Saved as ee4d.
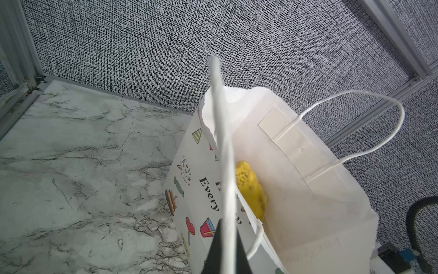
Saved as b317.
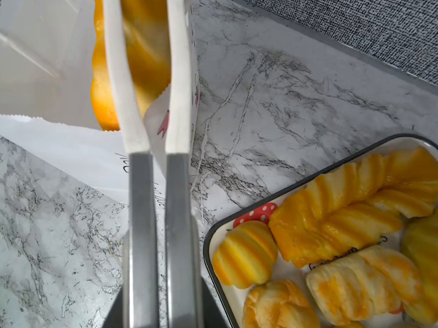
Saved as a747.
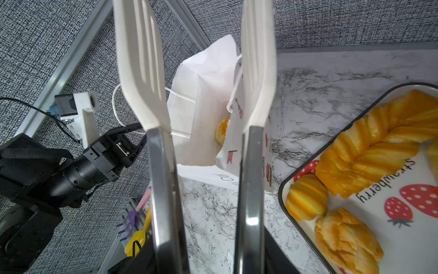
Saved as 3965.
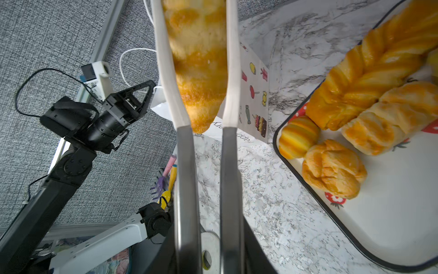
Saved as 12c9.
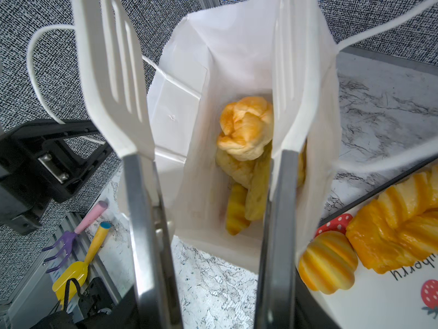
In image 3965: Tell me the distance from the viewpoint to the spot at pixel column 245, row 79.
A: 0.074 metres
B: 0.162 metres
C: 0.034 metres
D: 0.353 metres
D

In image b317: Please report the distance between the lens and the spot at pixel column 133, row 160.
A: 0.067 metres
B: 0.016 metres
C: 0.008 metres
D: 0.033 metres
A

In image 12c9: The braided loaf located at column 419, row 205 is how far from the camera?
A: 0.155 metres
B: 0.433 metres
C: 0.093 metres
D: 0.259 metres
D

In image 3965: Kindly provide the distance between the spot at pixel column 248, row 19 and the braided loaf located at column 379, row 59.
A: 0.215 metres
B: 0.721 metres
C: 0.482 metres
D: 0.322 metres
C

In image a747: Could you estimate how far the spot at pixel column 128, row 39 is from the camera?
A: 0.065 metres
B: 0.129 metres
A

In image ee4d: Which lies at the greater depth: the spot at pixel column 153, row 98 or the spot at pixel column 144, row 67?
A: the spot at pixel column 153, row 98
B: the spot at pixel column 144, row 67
A

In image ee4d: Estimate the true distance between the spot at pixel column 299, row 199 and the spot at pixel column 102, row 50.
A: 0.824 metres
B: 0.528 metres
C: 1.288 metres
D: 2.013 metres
B

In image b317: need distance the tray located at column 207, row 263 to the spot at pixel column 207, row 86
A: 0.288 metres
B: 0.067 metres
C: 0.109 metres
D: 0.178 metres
A

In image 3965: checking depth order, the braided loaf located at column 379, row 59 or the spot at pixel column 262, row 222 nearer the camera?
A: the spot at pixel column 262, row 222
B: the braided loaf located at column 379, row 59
B

